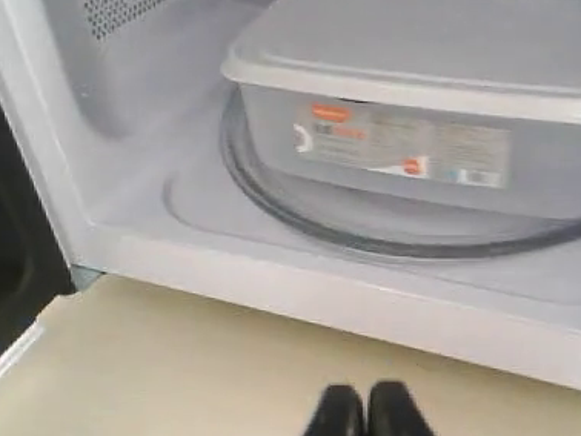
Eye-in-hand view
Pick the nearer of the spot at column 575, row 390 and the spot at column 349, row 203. the spot at column 575, row 390
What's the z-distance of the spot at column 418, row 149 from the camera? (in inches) 12.9 inches
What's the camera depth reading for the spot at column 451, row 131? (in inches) 12.4 inches
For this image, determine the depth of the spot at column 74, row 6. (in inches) 14.1 inches
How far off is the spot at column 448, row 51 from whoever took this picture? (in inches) 12.6 inches
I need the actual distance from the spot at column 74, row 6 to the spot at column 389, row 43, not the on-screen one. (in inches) 5.6 inches
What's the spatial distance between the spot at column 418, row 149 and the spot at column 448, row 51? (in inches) 1.7 inches
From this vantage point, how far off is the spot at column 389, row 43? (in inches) 13.2 inches
